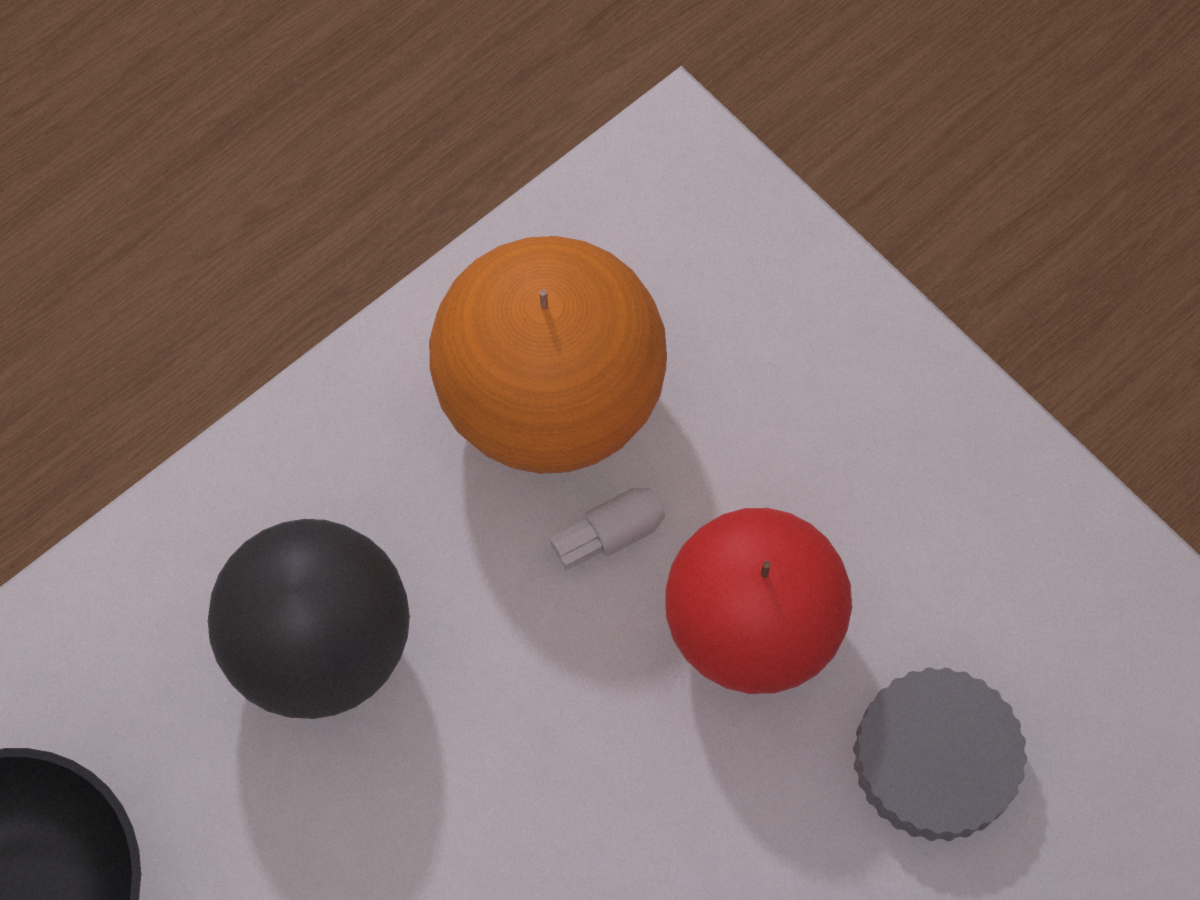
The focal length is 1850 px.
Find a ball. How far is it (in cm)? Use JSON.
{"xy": [308, 619], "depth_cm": 58.7}
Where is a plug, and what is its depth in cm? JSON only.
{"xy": [610, 527], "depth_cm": 65.2}
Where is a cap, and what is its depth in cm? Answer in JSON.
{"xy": [939, 754], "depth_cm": 62.0}
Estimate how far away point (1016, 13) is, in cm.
162.9
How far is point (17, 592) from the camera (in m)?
0.659
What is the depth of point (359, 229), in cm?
155.4
